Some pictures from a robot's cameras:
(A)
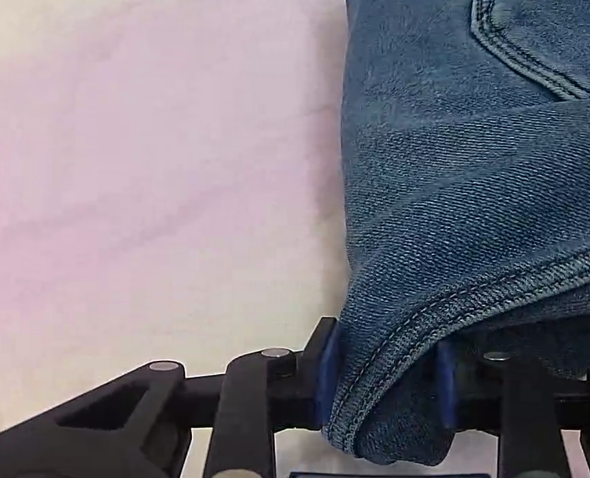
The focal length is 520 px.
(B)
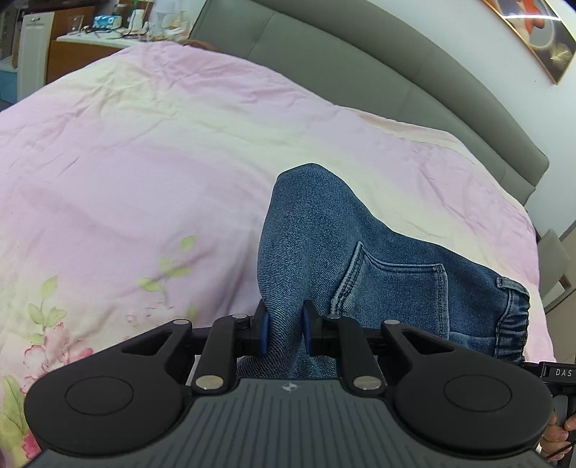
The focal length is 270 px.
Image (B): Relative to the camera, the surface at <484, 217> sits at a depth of 64.9 cm.
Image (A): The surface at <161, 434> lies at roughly 8.0 cm from the camera.
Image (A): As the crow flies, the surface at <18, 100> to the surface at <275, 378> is 26.4 cm.
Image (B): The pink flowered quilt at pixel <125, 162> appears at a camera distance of 26.2 cm.
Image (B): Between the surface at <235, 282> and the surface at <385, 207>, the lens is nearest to the surface at <235, 282>.
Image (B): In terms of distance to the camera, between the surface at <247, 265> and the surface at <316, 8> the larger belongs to the surface at <316, 8>.
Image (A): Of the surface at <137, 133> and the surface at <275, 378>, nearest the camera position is the surface at <275, 378>.
